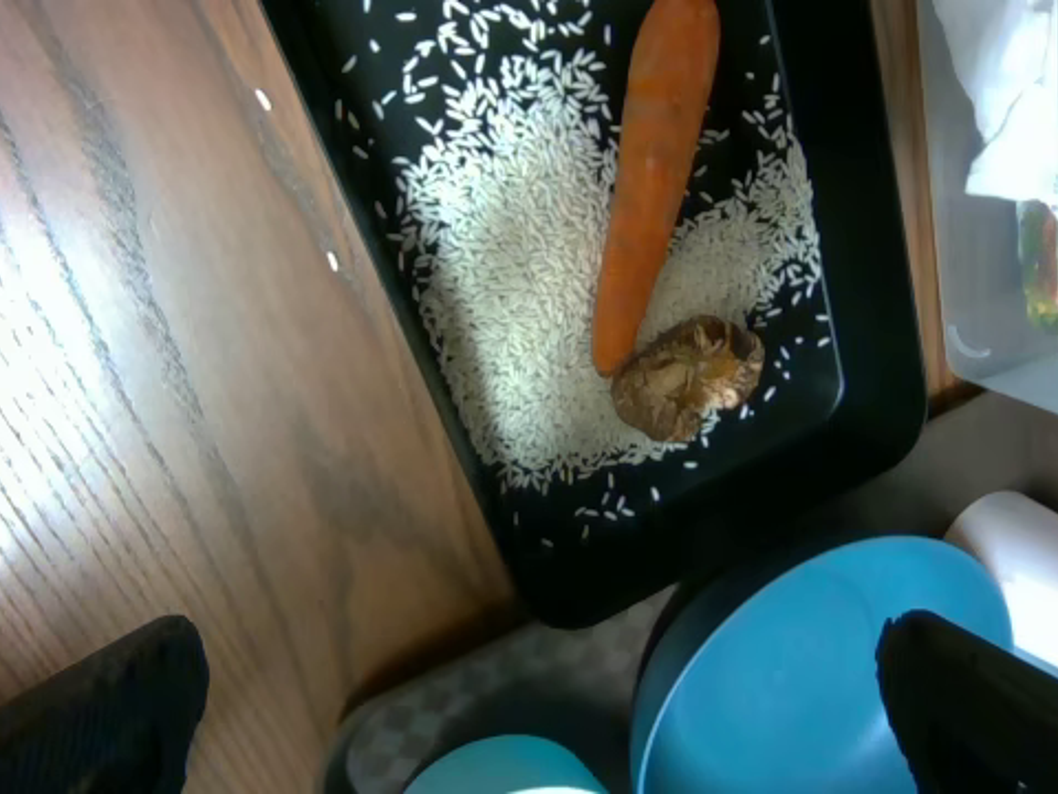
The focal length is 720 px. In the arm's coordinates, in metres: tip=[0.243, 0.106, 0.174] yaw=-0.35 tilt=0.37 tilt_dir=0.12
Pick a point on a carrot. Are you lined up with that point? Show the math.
Carrot: at (679, 36)
Where the gripper would land: (378, 352)
Error right in the image ≈ 0.100 m
Error up in the image ≈ 0.108 m
Image right, in the arm's axes = (cos(yaw), sin(yaw)) = (cos(-0.35), sin(-0.35)) = (0.939, -0.343)
Image up, in the arm's axes = (-sin(yaw), cos(yaw)) = (0.343, 0.939)
Move = error right * image right + error up * image up = 0.100 * (0.939, -0.343) + 0.108 * (0.343, 0.939) = (0.131, 0.067) m
Target = tip + move = (0.243, 0.106) + (0.131, 0.067) = (0.374, 0.173) m
Distance to move = sqrt(0.131^2 + 0.067^2) = 0.147 m
Lined up (within 0.02 m)? 0.147 >= 0.02, so no
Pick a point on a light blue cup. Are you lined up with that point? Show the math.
Light blue cup: at (499, 759)
Where the gripper would land: (378, 352)
Error right in the image ≈ 0.037 m
Error up in the image ≈ -0.173 m
Image right, in the arm's axes = (cos(yaw), sin(yaw)) = (cos(-0.35), sin(-0.35)) = (0.939, -0.343)
Image up, in the arm's axes = (-sin(yaw), cos(yaw)) = (0.343, 0.939)
Move = error right * image right + error up * image up = 0.037 * (0.939, -0.343) + (-0.173) * (0.343, 0.939) = (-0.025, -0.175) m
Target = tip + move = (0.243, 0.106) + (-0.025, -0.175) = (0.218, -0.069) m
Distance to move = sqrt((-0.025)^2 + (-0.175)^2) = 0.177 m
Lined up (within 0.02 m)? 0.177 >= 0.02, so no
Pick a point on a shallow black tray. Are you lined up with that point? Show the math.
Shallow black tray: at (832, 433)
Where the gripper would land: (378, 352)
Error right in the image ≈ 0.201 m
Error up in the image ≈ -0.048 m
Image right, in the arm's axes = (cos(yaw), sin(yaw)) = (cos(-0.35), sin(-0.35)) = (0.939, -0.343)
Image up, in the arm's axes = (-sin(yaw), cos(yaw)) = (0.343, 0.939)
Move = error right * image right + error up * image up = 0.201 * (0.939, -0.343) + (-0.048) * (0.343, 0.939) = (0.172, -0.114) m
Target = tip + move = (0.243, 0.106) + (0.172, -0.114) = (0.415, -0.008) m
Distance to move = sqrt(0.172^2 + (-0.114)^2) = 0.206 m
Lined up (within 0.02 m)? 0.206 >= 0.02, so no
